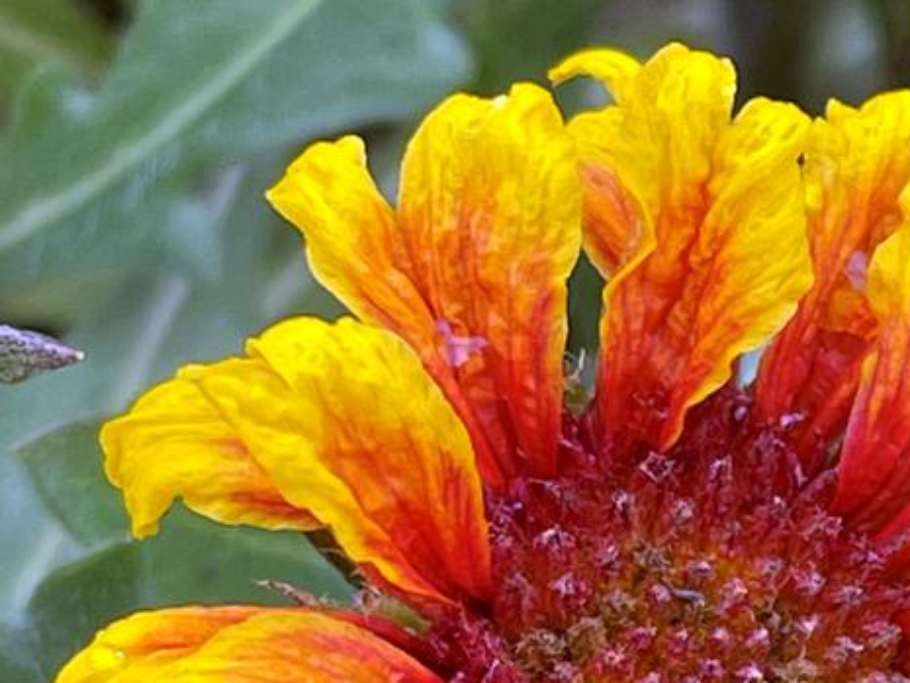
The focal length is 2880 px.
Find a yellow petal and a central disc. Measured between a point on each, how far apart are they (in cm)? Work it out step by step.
Yellow petal: pixel (460, 261), depth ~ 14.8 cm
Central disc: pixel (699, 664), depth ~ 15.7 cm
Difference in the image plane ~ 2.4 cm
Depth difference = 15.7 - 14.8 = 0.9 cm
Total distance = sqrt(difference in the image plane**2 + depth difference**2) = sqrt(2.4**2 + 0.9**2) = 2.6 cm
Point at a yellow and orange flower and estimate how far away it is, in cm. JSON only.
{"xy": [695, 672], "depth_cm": 15.7}
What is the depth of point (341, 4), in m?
0.20
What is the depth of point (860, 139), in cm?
15.3
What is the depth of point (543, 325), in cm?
15.0
